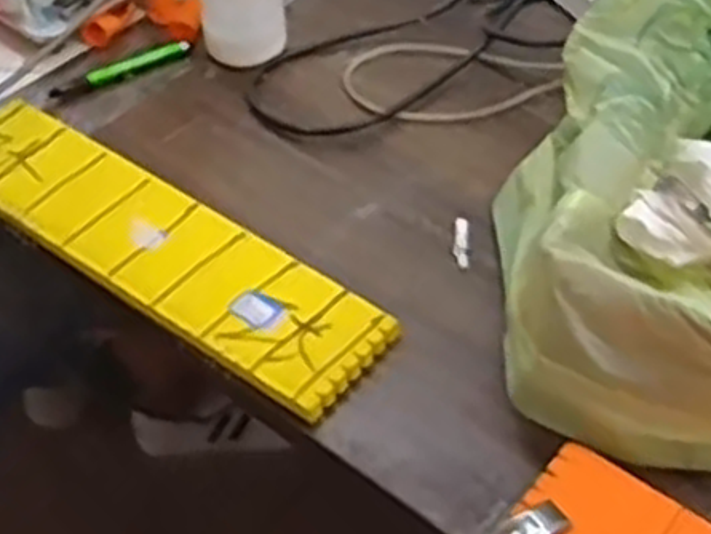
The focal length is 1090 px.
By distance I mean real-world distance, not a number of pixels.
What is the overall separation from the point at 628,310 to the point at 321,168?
29.8 centimetres

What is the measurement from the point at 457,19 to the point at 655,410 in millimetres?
430

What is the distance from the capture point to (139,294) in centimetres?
67.4

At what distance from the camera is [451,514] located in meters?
0.578

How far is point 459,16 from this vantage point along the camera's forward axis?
878 mm

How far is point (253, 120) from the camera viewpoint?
2.604 feet

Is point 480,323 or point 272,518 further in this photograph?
point 272,518

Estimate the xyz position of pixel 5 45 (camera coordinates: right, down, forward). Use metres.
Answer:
(-0.275, -0.176, 0.875)

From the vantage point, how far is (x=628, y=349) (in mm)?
538

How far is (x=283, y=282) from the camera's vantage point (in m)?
0.672

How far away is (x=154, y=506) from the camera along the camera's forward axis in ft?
4.009

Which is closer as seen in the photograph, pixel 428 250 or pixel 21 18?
pixel 428 250

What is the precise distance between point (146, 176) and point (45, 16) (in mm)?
200

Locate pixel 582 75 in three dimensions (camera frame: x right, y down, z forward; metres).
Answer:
(0.142, -0.119, 0.667)

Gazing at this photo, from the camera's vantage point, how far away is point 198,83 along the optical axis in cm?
83.0

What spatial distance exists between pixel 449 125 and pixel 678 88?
18.6 cm

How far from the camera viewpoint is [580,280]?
538 millimetres

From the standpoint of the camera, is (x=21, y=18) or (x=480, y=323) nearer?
(x=480, y=323)

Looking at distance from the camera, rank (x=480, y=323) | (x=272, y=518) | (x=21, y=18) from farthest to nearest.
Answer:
(x=272, y=518) → (x=21, y=18) → (x=480, y=323)

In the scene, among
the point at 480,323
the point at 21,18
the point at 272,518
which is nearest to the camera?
the point at 480,323

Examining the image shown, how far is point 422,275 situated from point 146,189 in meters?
0.196

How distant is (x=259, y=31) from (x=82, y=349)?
302mm

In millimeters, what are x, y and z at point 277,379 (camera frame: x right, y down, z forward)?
(-43, 62, 621)
